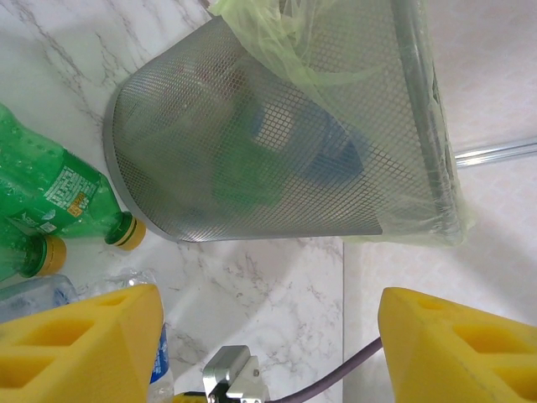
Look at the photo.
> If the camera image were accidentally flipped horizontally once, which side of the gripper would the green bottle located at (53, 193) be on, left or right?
right
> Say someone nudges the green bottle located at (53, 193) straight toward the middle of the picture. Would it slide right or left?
right
